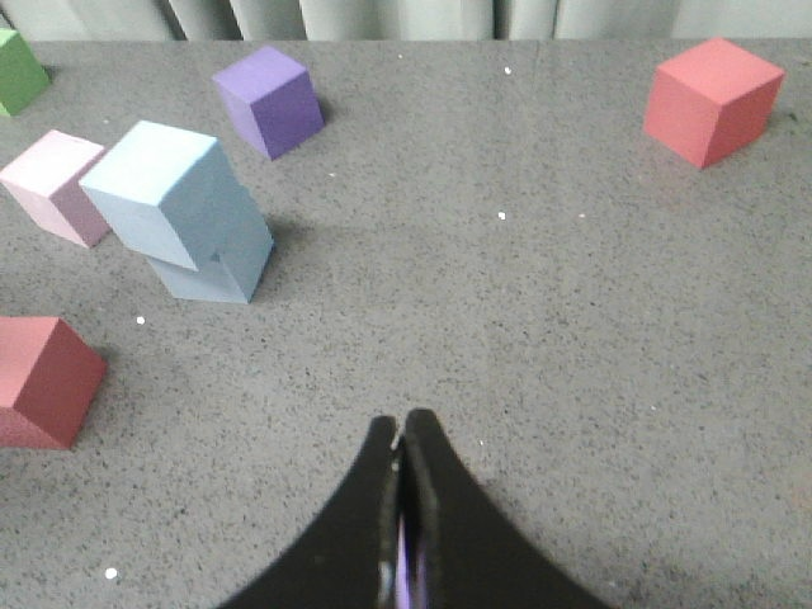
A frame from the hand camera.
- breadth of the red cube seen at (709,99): 9.5 cm
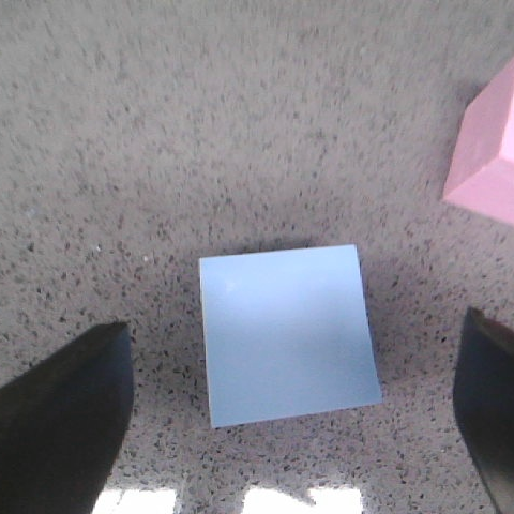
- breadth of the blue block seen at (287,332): 6.0 cm
